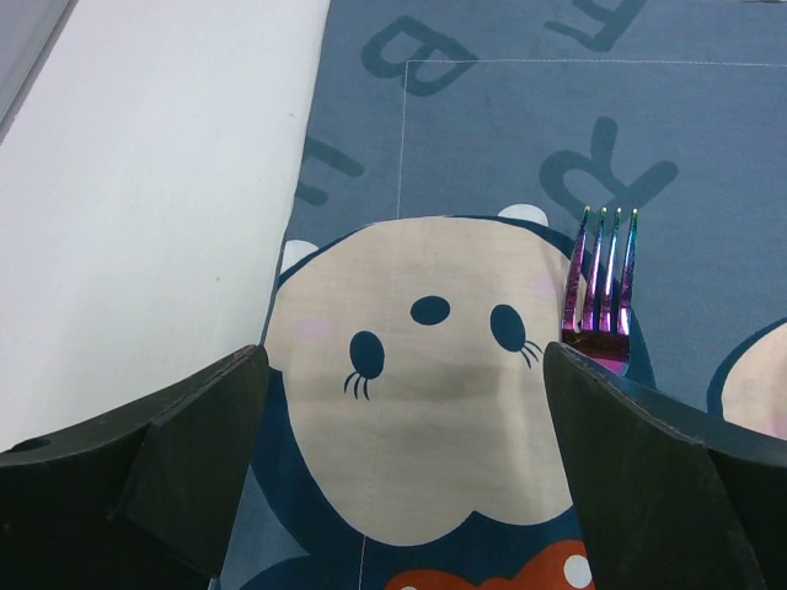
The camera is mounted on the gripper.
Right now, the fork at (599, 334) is 3.3 in from the gripper tips.
